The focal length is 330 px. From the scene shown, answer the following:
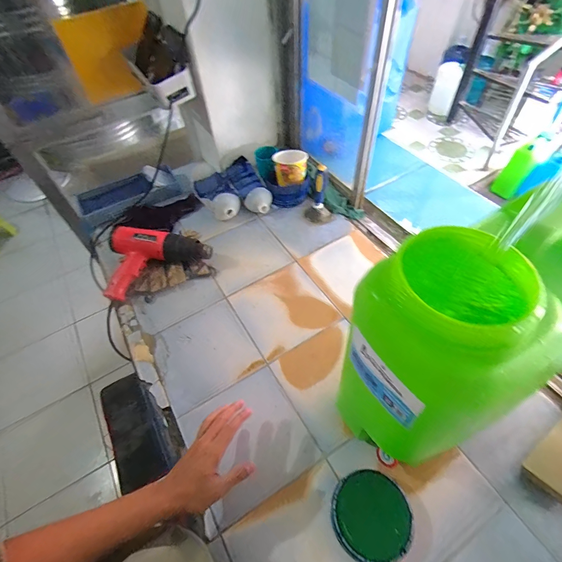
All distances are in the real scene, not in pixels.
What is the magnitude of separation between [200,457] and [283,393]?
21.2 centimetres

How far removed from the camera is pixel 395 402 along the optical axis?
0.362 metres

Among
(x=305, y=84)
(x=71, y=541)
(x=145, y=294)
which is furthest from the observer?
(x=305, y=84)

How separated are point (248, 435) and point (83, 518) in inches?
10.54

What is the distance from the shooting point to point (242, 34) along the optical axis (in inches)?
30.55

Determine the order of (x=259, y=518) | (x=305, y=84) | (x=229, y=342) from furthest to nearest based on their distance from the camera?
(x=305, y=84) > (x=229, y=342) > (x=259, y=518)

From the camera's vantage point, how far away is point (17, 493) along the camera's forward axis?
1.296 metres

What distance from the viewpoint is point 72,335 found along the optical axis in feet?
6.011

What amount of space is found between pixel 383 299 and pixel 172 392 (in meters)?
0.510

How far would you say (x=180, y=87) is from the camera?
32.53 inches

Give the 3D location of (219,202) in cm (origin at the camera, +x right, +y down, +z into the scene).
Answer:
(-16.7, -21.3, 90.4)

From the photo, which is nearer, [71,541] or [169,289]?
[71,541]

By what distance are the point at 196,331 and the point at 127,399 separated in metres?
1.046

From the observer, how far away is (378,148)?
1.052 metres

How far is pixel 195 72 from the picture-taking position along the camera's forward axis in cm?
81.5

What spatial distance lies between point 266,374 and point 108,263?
0.517m

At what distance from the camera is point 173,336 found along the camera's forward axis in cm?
74.7

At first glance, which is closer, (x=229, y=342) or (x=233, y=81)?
(x=229, y=342)

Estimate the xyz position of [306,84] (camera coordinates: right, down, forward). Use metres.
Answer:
(0.069, -0.530, 0.892)

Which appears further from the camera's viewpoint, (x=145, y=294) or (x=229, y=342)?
(x=145, y=294)

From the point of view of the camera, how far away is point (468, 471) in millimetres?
547

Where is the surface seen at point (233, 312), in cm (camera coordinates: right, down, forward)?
(-11.1, 7.3, 77.3)

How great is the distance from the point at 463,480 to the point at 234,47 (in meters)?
0.997
